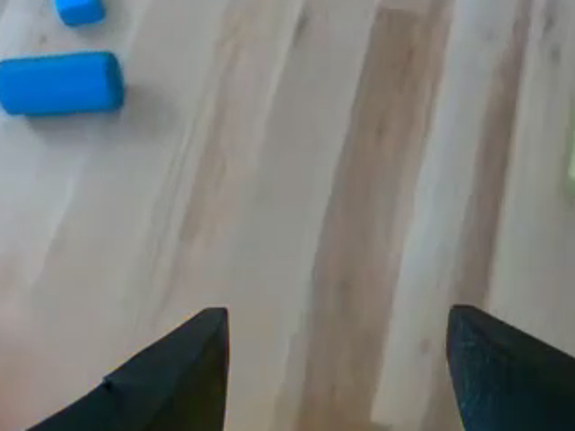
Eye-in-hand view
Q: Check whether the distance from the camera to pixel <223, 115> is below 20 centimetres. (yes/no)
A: no
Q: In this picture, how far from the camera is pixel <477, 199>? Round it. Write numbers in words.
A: thirty centimetres
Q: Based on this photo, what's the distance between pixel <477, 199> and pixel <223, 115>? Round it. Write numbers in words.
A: fifteen centimetres
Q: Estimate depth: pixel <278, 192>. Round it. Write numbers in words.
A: thirty-one centimetres
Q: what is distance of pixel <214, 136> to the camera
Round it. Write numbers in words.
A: thirty-two centimetres
